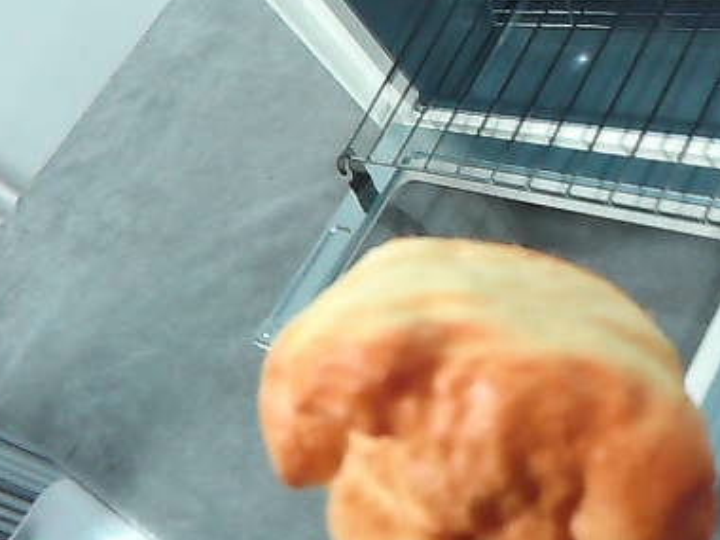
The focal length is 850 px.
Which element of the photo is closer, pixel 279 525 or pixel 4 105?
pixel 279 525

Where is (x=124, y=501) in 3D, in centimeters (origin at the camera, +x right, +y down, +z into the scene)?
(-15.0, 14.9, 56.7)

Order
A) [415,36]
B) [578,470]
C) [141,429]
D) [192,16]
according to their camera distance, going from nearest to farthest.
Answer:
[578,470], [415,36], [141,429], [192,16]

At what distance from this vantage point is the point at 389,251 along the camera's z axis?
0.103m

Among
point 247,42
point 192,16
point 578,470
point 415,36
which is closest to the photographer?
point 578,470

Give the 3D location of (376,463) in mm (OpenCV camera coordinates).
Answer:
(2, 19, 84)

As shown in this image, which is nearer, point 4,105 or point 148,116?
point 148,116

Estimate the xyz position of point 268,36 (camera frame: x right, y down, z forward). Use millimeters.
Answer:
(-80, -208, 795)

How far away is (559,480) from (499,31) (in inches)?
19.66

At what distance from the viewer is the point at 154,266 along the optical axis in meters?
0.699

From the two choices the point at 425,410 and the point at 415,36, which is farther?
the point at 415,36

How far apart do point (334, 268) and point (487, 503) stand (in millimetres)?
440

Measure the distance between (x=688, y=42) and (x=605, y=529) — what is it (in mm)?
431

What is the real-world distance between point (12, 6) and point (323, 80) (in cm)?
102.8

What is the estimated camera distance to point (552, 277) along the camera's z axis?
0.099 metres

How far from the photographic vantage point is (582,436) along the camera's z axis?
0.262 ft

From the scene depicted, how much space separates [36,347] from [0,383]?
0.137 feet

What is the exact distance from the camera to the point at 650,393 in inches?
3.25

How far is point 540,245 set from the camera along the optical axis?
0.479 m

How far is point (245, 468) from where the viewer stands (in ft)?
1.700

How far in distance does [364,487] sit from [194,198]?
0.654 m

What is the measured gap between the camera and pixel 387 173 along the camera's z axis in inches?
21.25

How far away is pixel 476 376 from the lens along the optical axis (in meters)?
0.081
